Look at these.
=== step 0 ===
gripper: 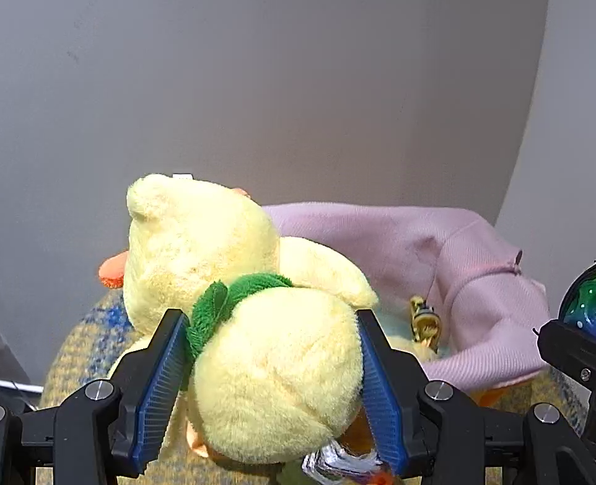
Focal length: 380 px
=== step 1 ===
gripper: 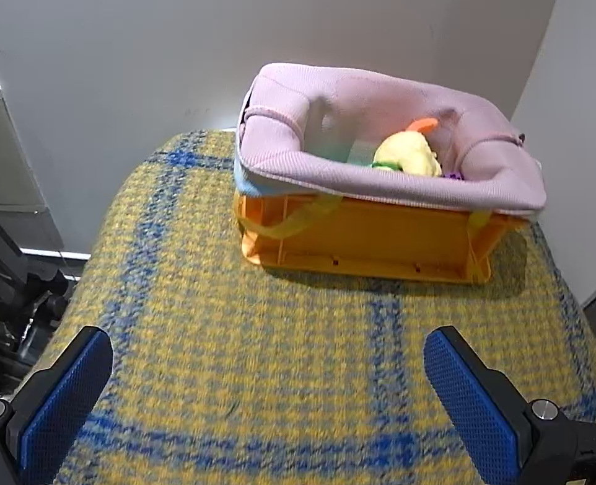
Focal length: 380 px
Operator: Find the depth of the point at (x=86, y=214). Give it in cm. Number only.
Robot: 65.3
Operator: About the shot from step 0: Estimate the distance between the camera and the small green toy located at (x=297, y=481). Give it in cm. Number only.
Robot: 26.0
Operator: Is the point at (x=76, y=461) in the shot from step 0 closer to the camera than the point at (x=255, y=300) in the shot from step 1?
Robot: Yes.
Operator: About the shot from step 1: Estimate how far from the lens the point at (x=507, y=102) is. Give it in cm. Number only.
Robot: 49.5
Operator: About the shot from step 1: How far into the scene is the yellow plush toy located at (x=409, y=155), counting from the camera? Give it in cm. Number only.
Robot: 36.9
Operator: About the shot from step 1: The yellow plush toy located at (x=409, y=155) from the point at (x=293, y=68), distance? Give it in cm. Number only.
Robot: 16.8
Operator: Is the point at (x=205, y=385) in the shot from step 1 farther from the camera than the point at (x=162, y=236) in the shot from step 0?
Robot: Yes.
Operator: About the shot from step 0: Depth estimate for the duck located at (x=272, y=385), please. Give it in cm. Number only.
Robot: 9.7
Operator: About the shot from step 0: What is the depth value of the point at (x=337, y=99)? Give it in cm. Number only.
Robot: 41.6
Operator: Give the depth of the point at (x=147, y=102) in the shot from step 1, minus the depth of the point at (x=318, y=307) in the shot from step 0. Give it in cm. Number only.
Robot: 39.3
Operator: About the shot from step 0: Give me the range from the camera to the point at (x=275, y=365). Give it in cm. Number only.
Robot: 9.9
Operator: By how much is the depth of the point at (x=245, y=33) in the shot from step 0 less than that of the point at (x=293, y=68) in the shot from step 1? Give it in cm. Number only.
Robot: 5.8
